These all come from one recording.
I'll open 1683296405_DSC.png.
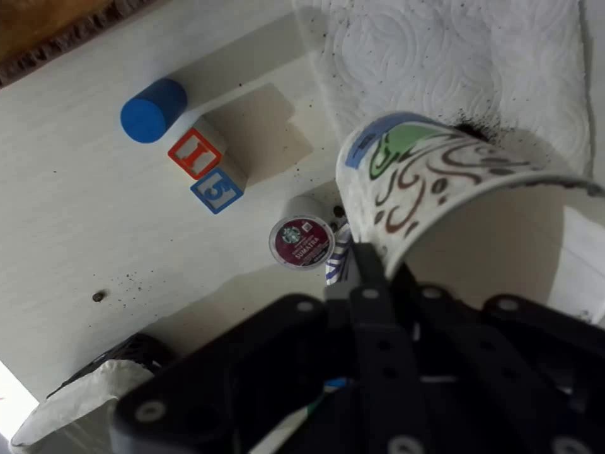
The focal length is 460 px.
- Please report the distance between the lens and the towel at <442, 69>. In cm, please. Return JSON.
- {"estimate_cm": 32.7}
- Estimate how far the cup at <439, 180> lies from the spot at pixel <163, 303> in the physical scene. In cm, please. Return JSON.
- {"estimate_cm": 33.7}
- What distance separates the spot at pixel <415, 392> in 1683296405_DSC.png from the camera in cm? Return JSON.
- {"estimate_cm": 8.4}
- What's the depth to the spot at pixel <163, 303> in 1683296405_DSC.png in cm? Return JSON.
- {"estimate_cm": 42.6}
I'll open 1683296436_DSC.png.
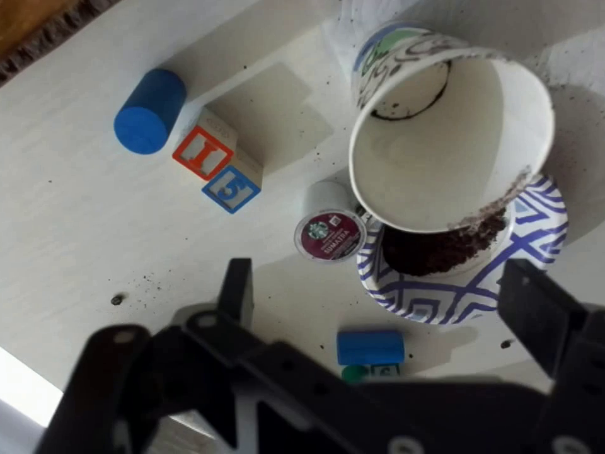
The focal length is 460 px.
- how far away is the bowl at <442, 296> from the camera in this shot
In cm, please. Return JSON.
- {"estimate_cm": 37.4}
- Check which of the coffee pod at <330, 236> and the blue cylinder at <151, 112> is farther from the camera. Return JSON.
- {"estimate": "coffee pod"}
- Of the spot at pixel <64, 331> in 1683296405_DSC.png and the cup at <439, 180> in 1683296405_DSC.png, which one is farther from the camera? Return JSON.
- {"estimate": "spot at pixel <64, 331> in 1683296405_DSC.png"}
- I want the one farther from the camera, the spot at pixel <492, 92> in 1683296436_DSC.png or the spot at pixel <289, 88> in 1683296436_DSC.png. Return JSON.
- {"estimate": "spot at pixel <289, 88> in 1683296436_DSC.png"}
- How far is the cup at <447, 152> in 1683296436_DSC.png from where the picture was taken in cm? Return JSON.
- {"estimate_cm": 26.7}
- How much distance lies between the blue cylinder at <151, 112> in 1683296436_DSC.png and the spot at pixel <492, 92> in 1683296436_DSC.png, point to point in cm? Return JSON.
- {"estimate_cm": 17.7}
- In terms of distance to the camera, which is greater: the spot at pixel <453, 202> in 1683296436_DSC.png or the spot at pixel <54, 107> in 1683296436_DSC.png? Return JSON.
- {"estimate": "spot at pixel <54, 107> in 1683296436_DSC.png"}
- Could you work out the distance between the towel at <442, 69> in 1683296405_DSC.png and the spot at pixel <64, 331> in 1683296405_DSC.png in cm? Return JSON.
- {"estimate_cm": 41.0}
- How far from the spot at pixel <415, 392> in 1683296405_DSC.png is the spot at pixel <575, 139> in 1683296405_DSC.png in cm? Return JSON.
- {"estimate_cm": 33.6}
